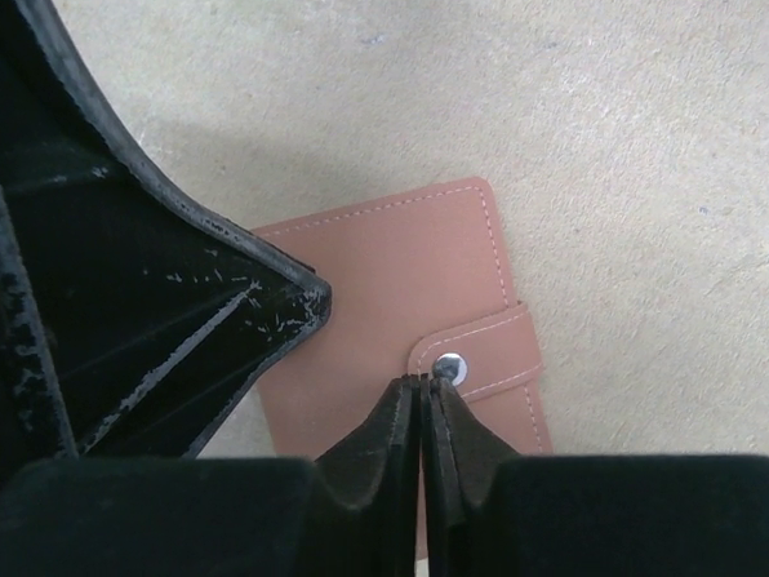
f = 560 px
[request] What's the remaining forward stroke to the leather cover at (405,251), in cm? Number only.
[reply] 3.6
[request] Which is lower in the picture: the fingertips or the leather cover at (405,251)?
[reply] the fingertips
